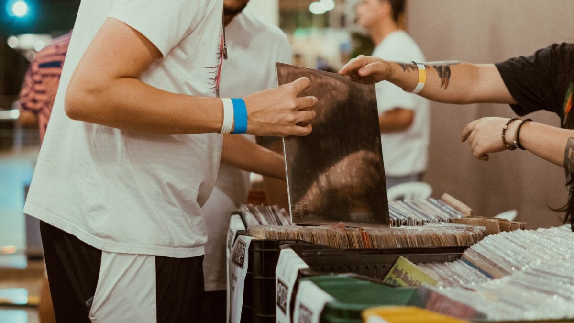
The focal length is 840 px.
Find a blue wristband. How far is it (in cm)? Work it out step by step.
Position in the image: (240, 116)
Opposite edges: (238, 98), (241, 133)
Apparent span = sqrt((241 - 238)^2 + (133 - 98)^2) = 35 px
True span ≈ 6.7 cm
Distance = focal length * true span / apparent span = 840 * 6.7 / 35 = 160.8 cm
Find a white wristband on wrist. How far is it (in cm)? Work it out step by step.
Position in the image: (227, 116)
Opposite edges: (226, 133), (227, 98)
Apparent span = sqrt((227 - 226)^2 + (133 - 98)^2) = 35 px
True span ≈ 6.6 cm
Distance = focal length * true span / apparent span = 840 * 6.6 / 35 = 158.4 cm
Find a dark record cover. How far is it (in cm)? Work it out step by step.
Position in the image: (336, 153)
Opposite edges: (326, 72), (342, 220)
Apparent span = sqrt((342 - 326)^2 + (220 - 72)^2) = 149 px
True span ≈ 31.6 cm
Distance = focal length * true span / apparent span = 840 * 31.6 / 149 = 178.1 cm
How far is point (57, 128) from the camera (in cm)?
171.2
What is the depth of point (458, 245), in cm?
165.0
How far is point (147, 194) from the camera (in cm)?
166.1
